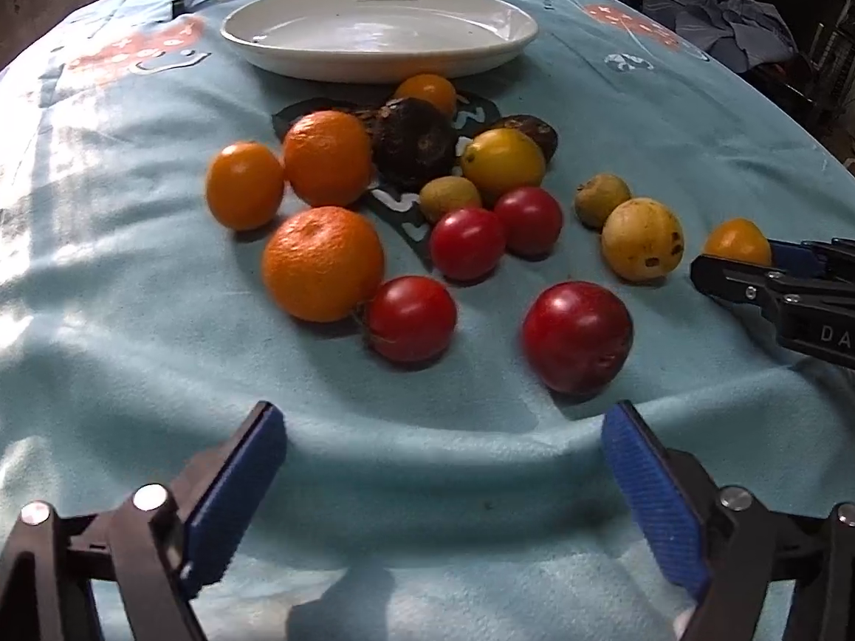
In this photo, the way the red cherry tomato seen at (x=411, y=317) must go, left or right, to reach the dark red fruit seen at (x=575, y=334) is right.
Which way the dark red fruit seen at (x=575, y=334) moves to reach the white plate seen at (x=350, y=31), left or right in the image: left.
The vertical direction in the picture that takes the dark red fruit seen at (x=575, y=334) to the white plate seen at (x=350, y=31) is up.
